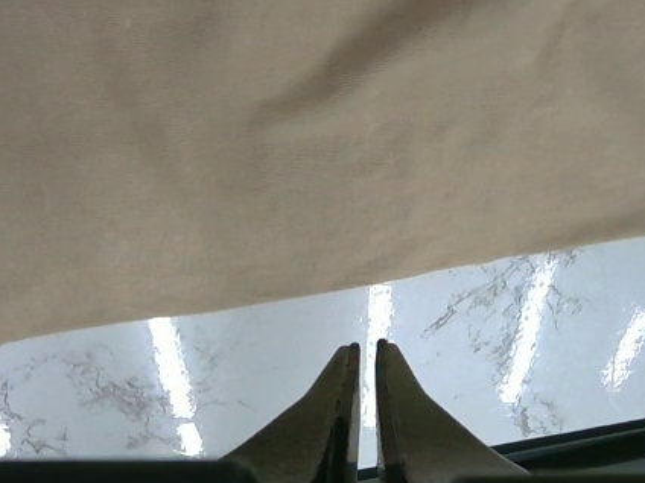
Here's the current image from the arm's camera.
Prompt: depth of the surface at <540, 122>
(in mm) Format: JSON
Response: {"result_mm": 200}

Prompt: What's the range from the camera to the surface at <193, 76>? (in mm) Format: JSON
Response: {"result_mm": 175}

Prompt: the depth at the surface at <125, 47>? (in mm) Format: JSON
Response: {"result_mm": 167}

